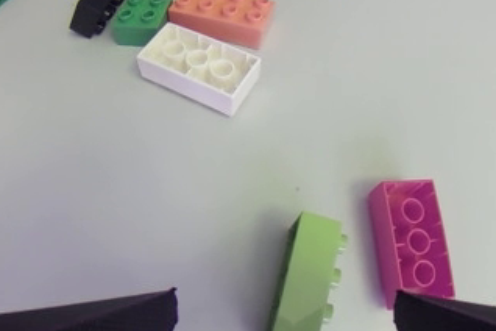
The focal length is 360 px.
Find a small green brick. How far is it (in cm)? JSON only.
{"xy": [301, 309], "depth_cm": 13.8}
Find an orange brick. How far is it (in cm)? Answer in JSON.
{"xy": [216, 10], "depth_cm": 19.2}
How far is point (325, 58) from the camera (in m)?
0.216
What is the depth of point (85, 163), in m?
0.171
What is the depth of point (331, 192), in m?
0.189
